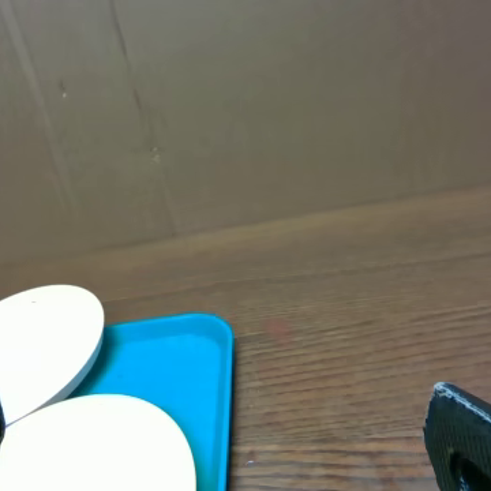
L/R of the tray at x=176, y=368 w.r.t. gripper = left
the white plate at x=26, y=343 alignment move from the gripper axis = 7.8 in to the left, 8.6 in down
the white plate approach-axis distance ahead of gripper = 12.2 in
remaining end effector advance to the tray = 9.3 in
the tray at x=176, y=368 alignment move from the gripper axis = 1.3 in to the left, 7.5 in down
